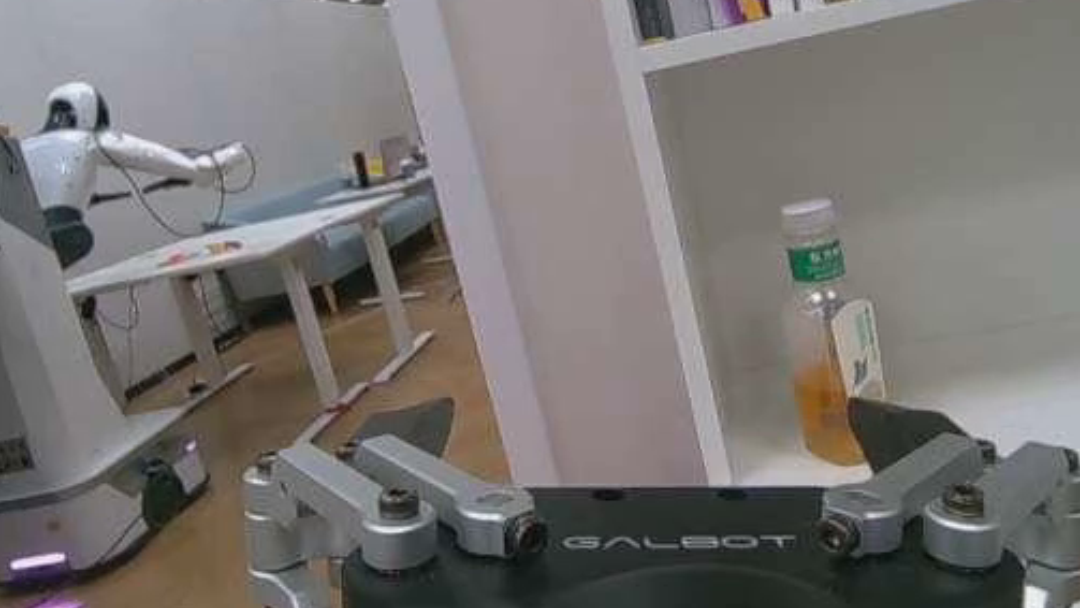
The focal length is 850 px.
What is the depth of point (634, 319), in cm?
86.0
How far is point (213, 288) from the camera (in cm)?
459.2
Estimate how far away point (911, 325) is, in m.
0.830
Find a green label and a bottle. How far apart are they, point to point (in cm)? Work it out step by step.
Green label: at (816, 263), depth ≈ 61.9 cm
Bottle: at (808, 220), depth ≈ 61.5 cm
Offset in the image plane ≈ 3.2 cm
Depth offset = 61.9 − 61.5 = 0.4 cm
Straight-line distance = √(offset in the image plane² + depth offset²) = √(3.2² + 0.4²) = 3.2 cm
